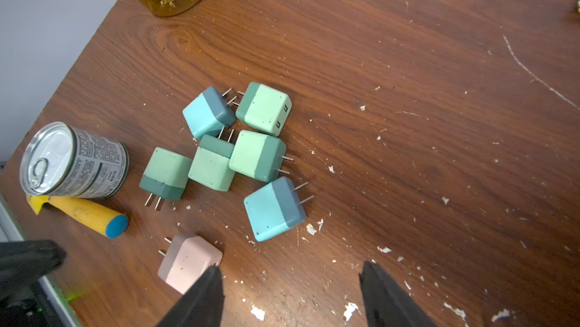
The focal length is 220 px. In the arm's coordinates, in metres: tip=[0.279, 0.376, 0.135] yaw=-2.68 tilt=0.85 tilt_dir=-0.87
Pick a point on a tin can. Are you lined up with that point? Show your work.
Tin can: at (73, 163)
Spot straight below the gripper: (318, 259)
Offset right in the picture ≈ -0.248 m
Offset up in the picture ≈ 0.082 m
Picture right, in the arm's axes = (cos(yaw), sin(yaw)) = (cos(-2.68), sin(-2.68)) = (-0.895, -0.445)
Picture up, in the arm's axes = (-sin(yaw), cos(yaw)) = (0.445, -0.895)
Move = offset right × picture right + offset up × picture up = -0.248 × (-0.895, -0.445) + 0.082 × (0.445, -0.895) = (0.258, 0.037) m
Target = tip + move = (0.279, 0.376) + (0.258, 0.037) = (0.537, 0.413) m
Distance to move = √(0.258² + 0.037²) = 0.261 m
Lined up (within 0.02 m)? 0.261 ≥ 0.02, so no
